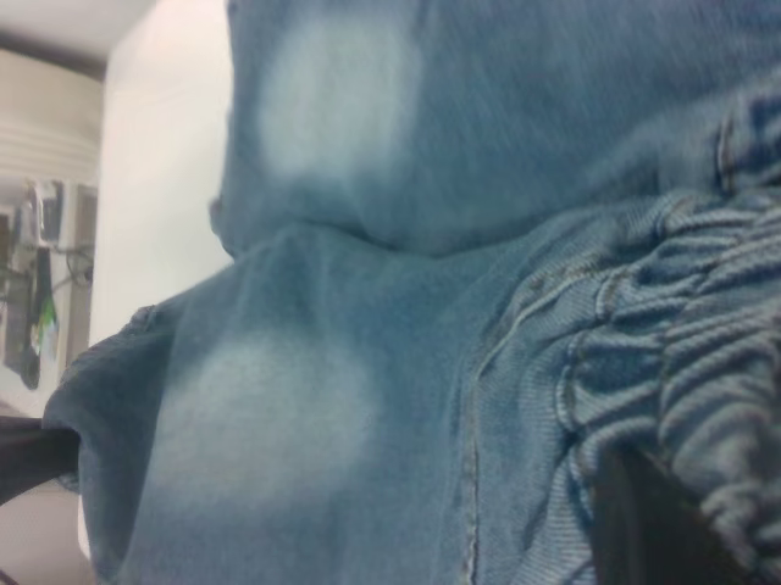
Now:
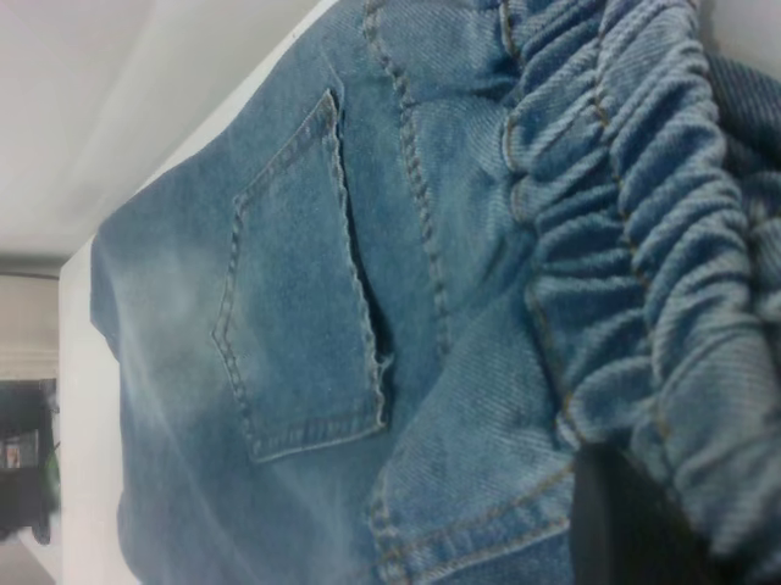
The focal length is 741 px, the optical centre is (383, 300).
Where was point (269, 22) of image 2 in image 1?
out of view
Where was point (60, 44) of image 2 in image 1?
out of view
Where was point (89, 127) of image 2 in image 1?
out of view
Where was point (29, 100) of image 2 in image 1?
out of view
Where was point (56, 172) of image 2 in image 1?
out of view
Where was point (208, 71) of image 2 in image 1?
out of view
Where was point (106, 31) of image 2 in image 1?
out of view
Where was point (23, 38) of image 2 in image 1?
out of view
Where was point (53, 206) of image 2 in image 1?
out of view
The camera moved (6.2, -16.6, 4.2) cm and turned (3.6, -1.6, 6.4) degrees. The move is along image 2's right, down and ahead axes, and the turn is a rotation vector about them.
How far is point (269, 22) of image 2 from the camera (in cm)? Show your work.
Match in image 1: out of view, so can't triangulate
Depth by eye: about 44.2 cm
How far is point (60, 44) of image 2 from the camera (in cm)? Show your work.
Match in image 1: out of view, so can't triangulate
Depth by eye: about 46.6 cm
